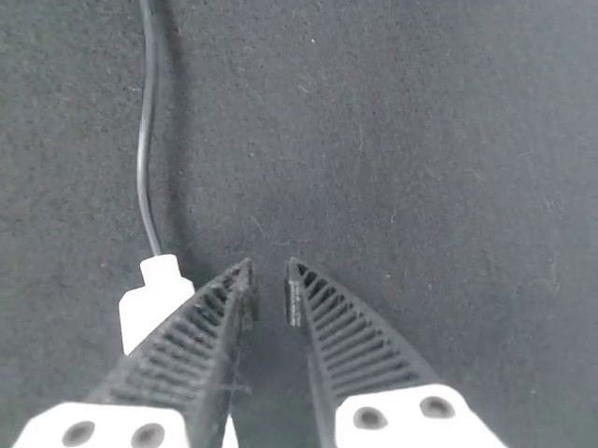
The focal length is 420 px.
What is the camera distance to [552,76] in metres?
0.18

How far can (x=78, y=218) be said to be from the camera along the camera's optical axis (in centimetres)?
14.4

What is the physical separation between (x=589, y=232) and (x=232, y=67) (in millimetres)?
167

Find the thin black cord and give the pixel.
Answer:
(146, 140)

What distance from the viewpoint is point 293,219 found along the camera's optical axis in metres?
0.16

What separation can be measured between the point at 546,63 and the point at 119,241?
189 millimetres

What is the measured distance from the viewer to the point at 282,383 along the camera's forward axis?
0.523 feet

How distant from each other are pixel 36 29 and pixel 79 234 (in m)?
0.07

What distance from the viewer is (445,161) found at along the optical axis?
17.4 cm

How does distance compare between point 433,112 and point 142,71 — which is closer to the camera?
point 142,71

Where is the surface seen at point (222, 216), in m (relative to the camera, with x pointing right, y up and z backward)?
(-0.026, 0.000, -0.154)

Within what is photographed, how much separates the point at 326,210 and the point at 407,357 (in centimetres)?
8.0

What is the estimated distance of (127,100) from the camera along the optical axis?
5.84 inches

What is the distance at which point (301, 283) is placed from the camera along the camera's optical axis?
118mm

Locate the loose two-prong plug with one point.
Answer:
(153, 290)

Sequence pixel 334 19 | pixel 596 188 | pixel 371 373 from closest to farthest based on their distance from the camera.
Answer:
pixel 371 373 → pixel 334 19 → pixel 596 188

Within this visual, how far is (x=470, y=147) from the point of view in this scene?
0.579 ft

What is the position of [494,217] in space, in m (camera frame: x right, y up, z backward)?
(0.084, 0.000, -0.178)

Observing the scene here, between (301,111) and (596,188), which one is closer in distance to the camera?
(301,111)
